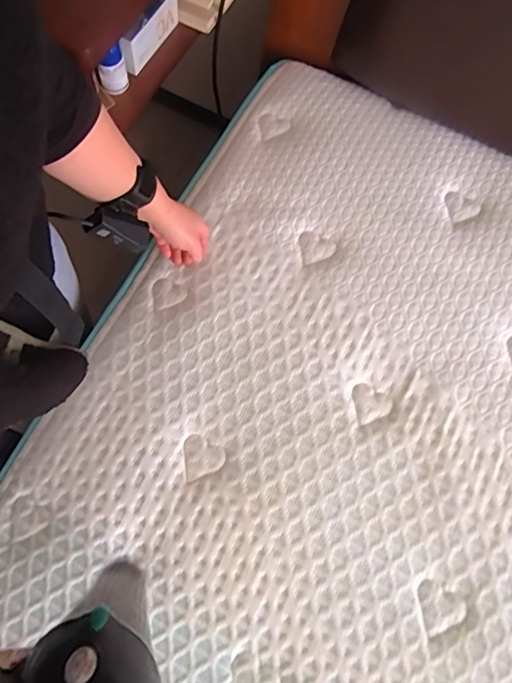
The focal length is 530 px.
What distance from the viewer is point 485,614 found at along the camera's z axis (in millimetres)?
659

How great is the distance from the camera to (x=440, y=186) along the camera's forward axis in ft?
2.489

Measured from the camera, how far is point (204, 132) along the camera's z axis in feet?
4.481

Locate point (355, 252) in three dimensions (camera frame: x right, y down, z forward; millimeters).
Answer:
(132, -124, 728)

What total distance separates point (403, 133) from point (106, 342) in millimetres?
525

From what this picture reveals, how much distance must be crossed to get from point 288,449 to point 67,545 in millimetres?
268

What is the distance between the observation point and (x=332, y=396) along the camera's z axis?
684 millimetres

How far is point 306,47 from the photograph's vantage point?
0.766m

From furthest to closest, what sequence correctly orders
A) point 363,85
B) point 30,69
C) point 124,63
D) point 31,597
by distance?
point 363,85 > point 124,63 > point 31,597 > point 30,69

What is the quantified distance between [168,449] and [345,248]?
346 millimetres

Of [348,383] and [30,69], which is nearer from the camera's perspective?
[30,69]

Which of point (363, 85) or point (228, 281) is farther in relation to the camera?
point (363, 85)

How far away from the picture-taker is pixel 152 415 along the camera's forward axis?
655 mm

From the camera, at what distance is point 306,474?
0.660 m

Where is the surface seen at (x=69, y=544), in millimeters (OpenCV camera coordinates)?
(-210, 217, 619)

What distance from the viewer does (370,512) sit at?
662 mm

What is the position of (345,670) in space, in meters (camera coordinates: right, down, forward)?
(0.082, 0.319, 0.630)

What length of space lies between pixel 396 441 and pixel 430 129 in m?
0.447

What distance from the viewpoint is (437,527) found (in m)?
0.670

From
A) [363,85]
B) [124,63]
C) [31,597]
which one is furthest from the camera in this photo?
[363,85]

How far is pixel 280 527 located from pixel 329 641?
0.112 m

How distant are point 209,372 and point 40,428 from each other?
21.7 centimetres

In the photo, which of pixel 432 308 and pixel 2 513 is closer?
pixel 2 513
